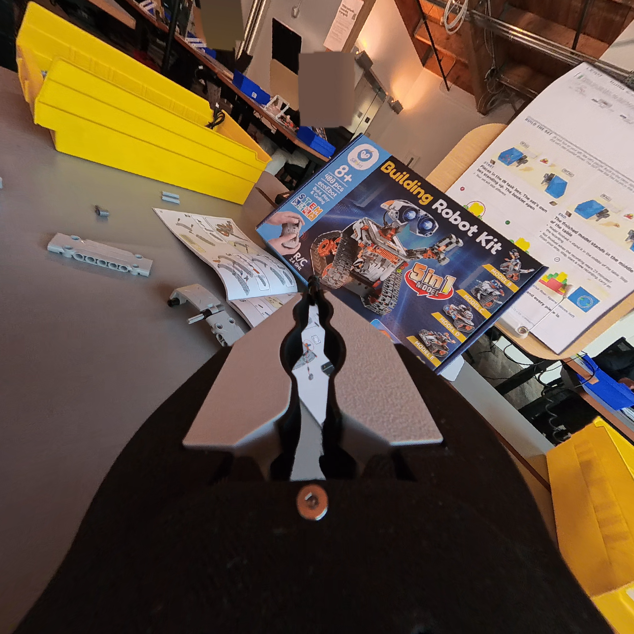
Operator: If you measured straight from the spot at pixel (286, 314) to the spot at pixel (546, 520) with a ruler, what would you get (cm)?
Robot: 45.2cm
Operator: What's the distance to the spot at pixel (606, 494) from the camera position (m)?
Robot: 0.310m
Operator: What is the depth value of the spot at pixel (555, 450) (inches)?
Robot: 17.7in
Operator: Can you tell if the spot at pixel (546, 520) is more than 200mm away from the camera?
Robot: yep
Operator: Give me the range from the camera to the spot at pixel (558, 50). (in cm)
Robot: 301.4cm
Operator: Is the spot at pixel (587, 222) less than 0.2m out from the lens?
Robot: nope
